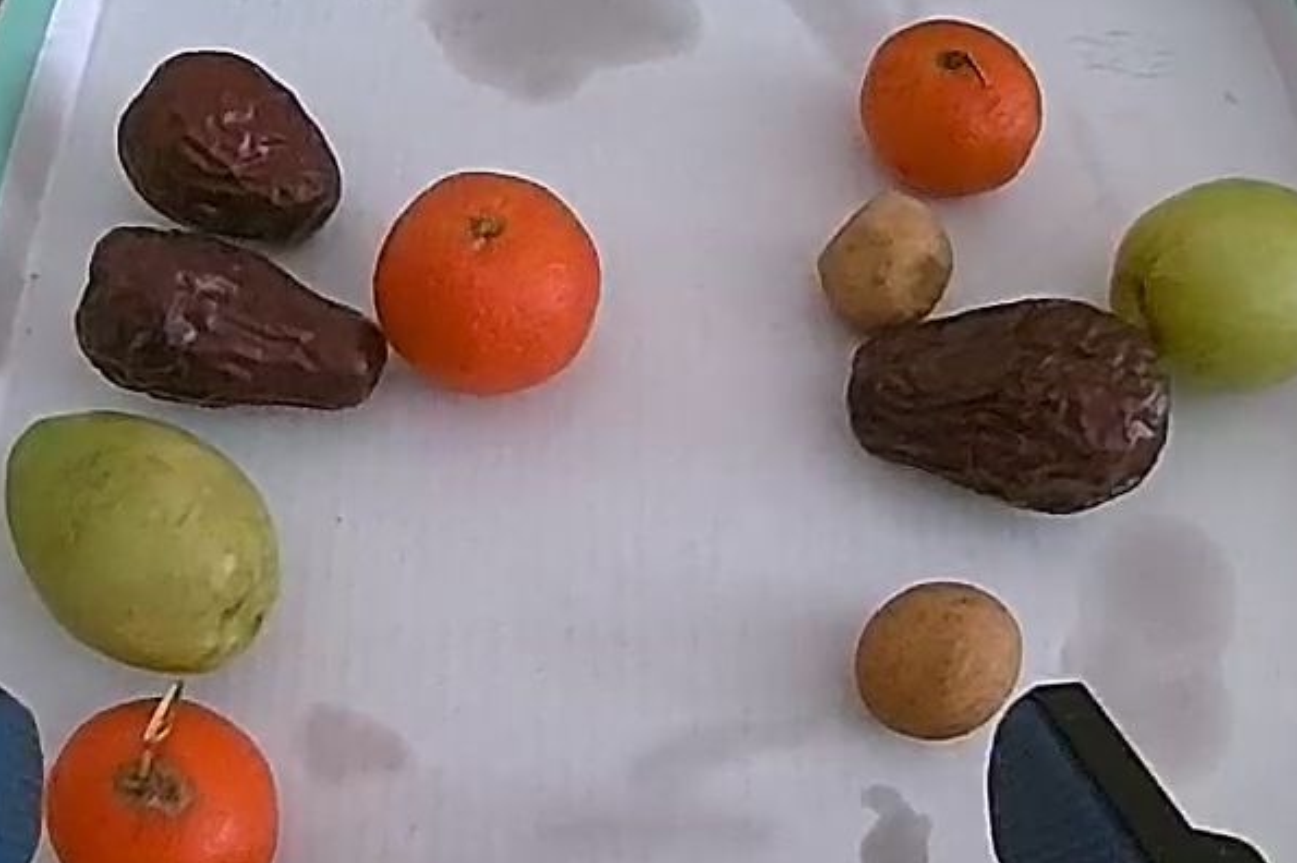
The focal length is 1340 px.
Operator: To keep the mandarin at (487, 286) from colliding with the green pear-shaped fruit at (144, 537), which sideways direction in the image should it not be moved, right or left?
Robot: left
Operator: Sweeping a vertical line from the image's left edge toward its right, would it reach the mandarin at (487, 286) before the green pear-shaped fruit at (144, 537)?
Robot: no
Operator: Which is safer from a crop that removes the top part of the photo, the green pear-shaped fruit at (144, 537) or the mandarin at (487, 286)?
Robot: the green pear-shaped fruit
